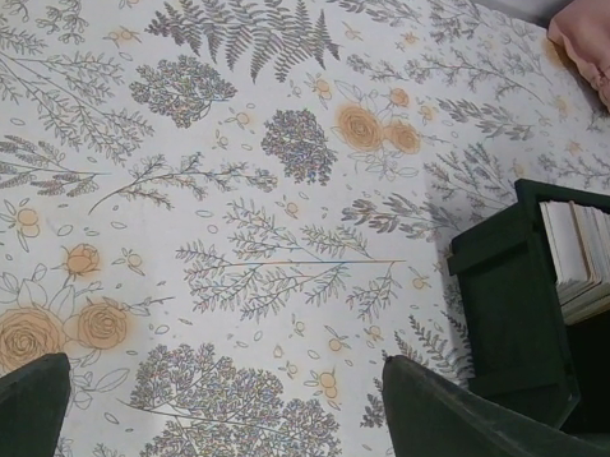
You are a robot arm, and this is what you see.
how far to the black box at [599, 375] from the fingertips Answer: 35.9 cm
